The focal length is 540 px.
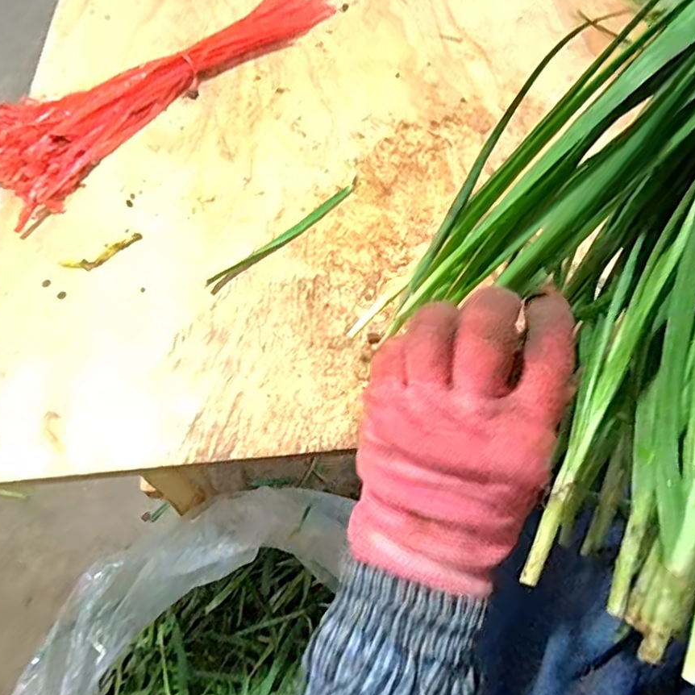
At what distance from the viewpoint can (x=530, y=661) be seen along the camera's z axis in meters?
0.34

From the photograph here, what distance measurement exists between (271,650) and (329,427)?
414 mm

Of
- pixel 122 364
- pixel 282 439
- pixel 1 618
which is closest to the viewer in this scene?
pixel 282 439

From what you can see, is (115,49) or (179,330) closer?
(179,330)

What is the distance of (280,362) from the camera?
1.136 feet

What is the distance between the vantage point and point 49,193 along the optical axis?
16.44 inches

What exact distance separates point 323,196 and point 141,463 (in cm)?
23.5

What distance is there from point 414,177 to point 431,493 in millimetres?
288

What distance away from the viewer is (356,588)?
0.23 meters

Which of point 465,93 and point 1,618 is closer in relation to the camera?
point 465,93

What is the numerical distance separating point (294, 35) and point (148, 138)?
0.18m

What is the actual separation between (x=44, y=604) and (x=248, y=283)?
0.66 metres

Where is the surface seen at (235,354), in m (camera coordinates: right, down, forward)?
(-0.073, 0.005, 0.351)

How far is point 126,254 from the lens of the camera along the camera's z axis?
395mm

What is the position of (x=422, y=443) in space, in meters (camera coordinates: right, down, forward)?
(0.030, 0.037, 0.208)

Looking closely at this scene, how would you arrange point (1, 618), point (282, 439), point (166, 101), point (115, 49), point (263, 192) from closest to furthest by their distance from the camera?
point (282, 439), point (263, 192), point (166, 101), point (115, 49), point (1, 618)

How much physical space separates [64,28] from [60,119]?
6.43 inches

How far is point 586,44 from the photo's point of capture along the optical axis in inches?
19.96

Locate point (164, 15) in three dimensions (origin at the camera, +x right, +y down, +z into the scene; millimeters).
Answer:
(-182, -331, 559)

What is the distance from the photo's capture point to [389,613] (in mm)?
214

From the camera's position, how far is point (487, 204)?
277 mm

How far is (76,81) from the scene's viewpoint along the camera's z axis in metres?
0.51

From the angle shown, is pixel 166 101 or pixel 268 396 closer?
pixel 268 396
